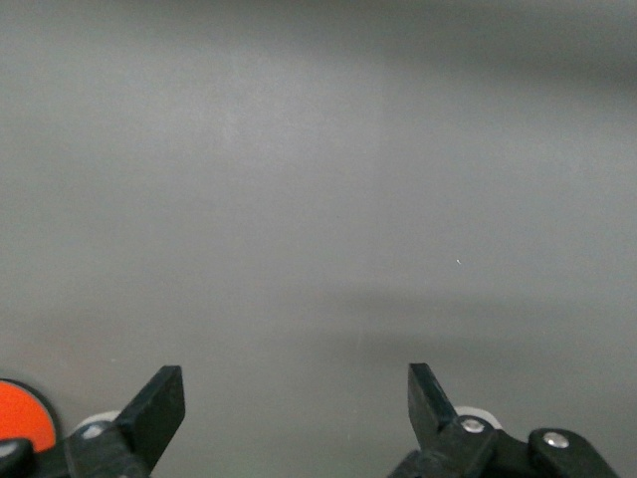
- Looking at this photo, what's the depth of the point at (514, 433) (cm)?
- about 61.2 cm
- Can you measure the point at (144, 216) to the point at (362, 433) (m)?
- about 0.476 m
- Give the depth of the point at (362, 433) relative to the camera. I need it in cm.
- about 61.3 cm
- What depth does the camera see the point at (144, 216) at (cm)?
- about 56.6 cm
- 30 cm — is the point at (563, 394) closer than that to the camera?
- no
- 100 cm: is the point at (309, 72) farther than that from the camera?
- no
